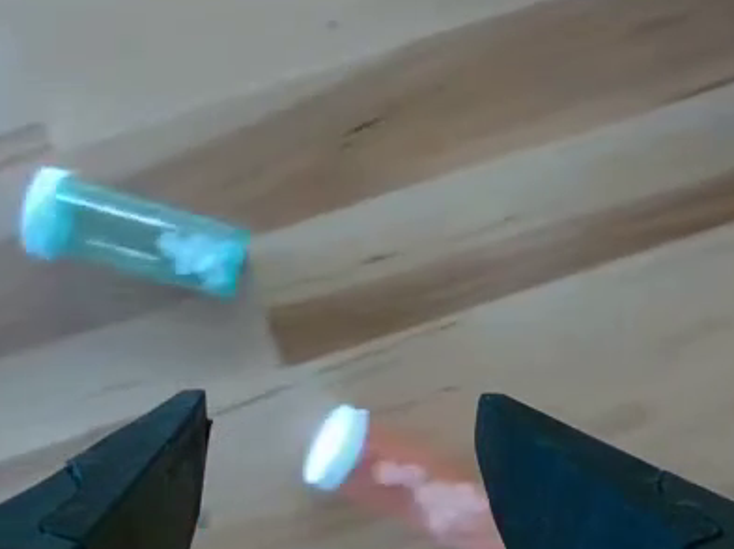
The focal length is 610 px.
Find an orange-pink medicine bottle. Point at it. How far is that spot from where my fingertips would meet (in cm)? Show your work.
Where the fingertips would meet: pixel (355, 422), depth ≈ 11.0 cm
Orange-pink medicine bottle: pixel (367, 464), depth ≈ 19.9 cm
Forward = object depth - fingertip depth = 19.9 - 11.0 = 8.9 cm
Right of the fingertips ≈ 1.2 cm
Down from the fingertips ≈ 2.9 cm
Total distance = √(forward² + right² + down²) = √(8.9² + 1.2² + 2.9²) = 9.4 cm
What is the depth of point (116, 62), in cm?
18.5
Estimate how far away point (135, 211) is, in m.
0.178
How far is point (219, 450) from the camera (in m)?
0.196
